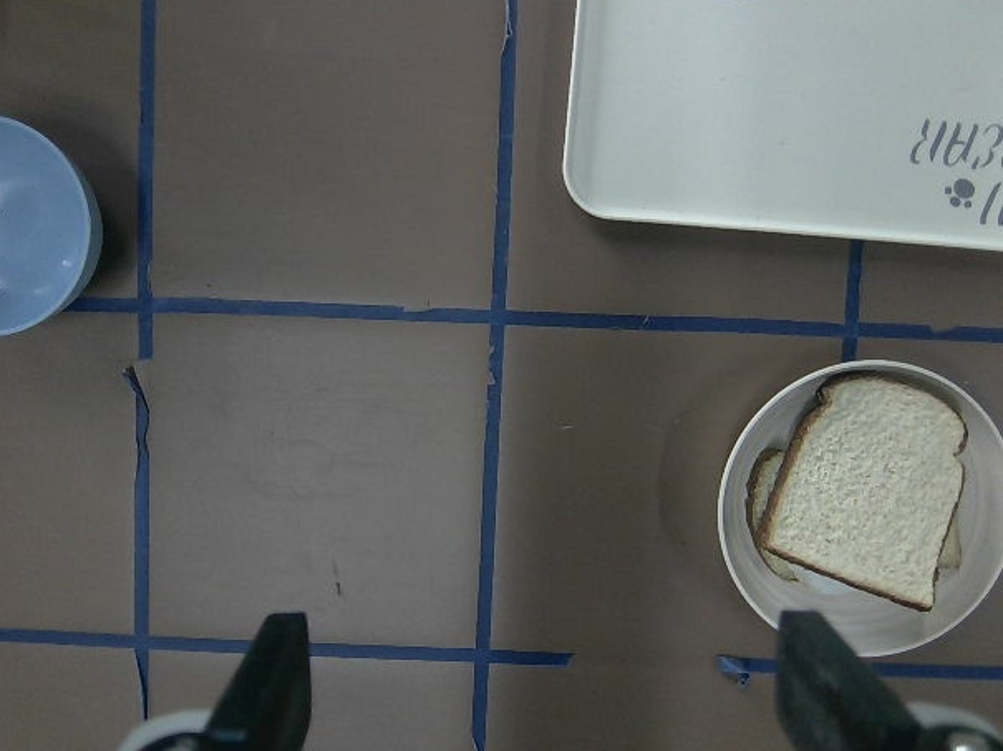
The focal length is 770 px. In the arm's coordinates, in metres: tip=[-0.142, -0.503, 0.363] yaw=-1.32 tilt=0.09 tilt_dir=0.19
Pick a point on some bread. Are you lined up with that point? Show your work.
Bread: pixel (867, 486)
Spot straight below the gripper: (497, 426)
Error right in the image ≈ 0.236 m
Error up in the image ≈ -0.040 m
Image right, in the arm's axes = (cos(yaw), sin(yaw)) = (cos(-1.32), sin(-1.32)) = (0.248, -0.969)
Image up, in the arm's axes = (-sin(yaw), cos(yaw)) = (0.969, 0.248)
Move = error right × image right + error up × image up = 0.236 × (0.248, -0.969) + (-0.040) × (0.969, 0.248) = (0.020, -0.239) m
Goal = tip + move = (-0.142, -0.503) + (0.020, -0.239) = (-0.122, -0.742) m
Distance to move = √(0.020² + (-0.239)²) = 0.240 m
Lined up (within 0.02 m)? 0.240 ≥ 0.02, so no
